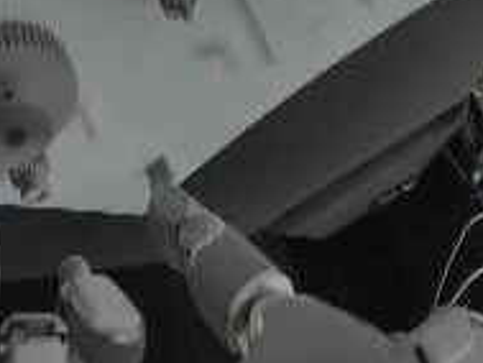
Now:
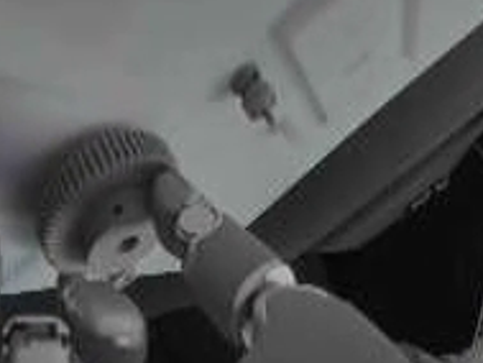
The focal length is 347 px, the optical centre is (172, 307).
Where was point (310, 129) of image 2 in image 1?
[252, 64]
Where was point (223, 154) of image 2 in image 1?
[148, 71]
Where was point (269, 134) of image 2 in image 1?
[200, 54]
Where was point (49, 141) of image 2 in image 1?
out of view
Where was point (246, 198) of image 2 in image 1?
[183, 137]
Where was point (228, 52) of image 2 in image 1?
out of view
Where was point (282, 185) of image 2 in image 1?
[225, 131]
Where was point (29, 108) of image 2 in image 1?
out of view
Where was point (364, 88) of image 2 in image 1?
[312, 23]
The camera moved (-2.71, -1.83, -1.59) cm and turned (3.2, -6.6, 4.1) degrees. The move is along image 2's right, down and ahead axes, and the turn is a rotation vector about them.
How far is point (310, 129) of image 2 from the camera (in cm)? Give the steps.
In image 1: (252, 64)
Lens distortion: too large to triangulate
Depth by eye: about 20.1 cm
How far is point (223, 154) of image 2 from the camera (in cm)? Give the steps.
In image 1: (148, 71)
Lens distortion: too large to triangulate
Depth by eye: about 17.8 cm
